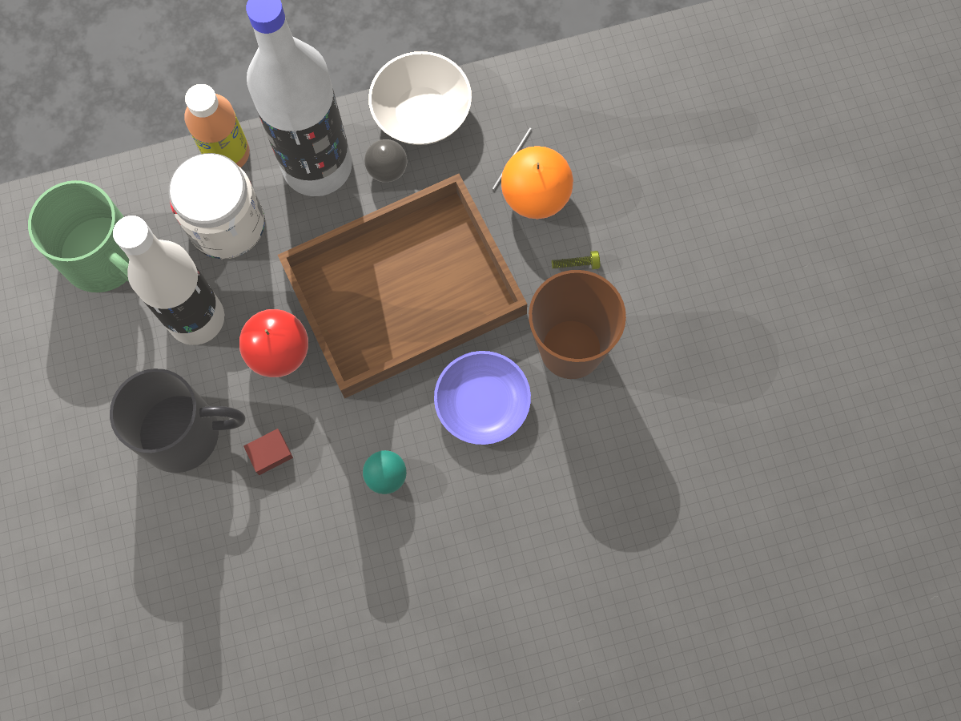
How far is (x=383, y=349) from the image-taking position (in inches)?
49.33

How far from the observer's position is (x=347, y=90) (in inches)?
92.39

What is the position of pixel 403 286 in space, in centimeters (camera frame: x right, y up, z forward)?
(-8.0, 7.7, 127.2)

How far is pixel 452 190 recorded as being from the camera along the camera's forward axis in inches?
50.77

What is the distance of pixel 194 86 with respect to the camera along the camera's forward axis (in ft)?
3.976

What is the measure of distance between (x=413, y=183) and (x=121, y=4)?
1371 mm

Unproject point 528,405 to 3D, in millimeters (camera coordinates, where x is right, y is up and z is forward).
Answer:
(48, -45, 1217)

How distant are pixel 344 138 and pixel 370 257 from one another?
0.409 feet

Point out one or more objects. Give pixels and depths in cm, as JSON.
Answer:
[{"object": "tray", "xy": [403, 285], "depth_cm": 127.3}, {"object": "jar", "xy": [216, 206], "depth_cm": 120.2}]

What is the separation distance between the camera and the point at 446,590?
1186mm

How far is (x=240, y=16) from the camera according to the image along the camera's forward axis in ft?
7.865

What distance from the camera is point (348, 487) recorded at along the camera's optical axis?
3.990 ft

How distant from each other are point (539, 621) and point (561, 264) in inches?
14.26

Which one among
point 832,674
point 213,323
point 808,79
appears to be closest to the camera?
point 832,674

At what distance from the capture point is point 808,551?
46.82 inches

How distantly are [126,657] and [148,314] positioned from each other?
0.347 meters

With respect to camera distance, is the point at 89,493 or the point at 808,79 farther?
the point at 808,79

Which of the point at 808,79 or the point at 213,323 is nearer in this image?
the point at 213,323
